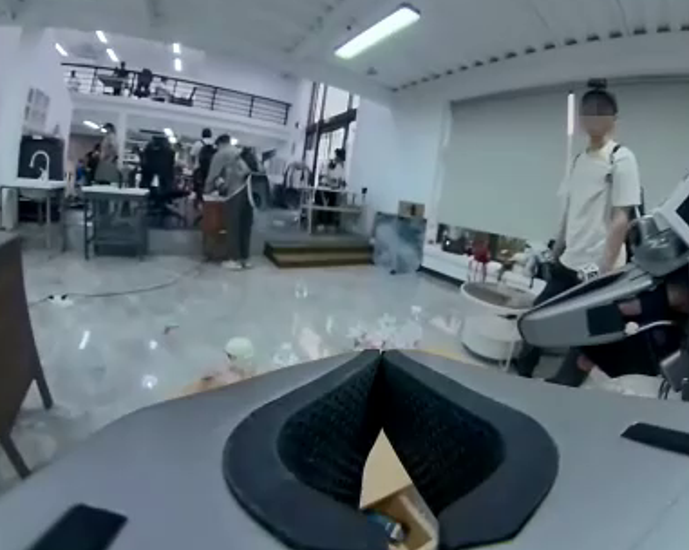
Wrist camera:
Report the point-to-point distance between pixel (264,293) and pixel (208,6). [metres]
3.12 metres
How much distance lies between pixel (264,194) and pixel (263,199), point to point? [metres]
0.06 metres
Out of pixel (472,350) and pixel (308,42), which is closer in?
pixel (472,350)
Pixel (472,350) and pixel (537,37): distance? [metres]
3.03 metres
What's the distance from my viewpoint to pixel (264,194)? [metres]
2.96 metres
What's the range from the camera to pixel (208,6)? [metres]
1.94 metres
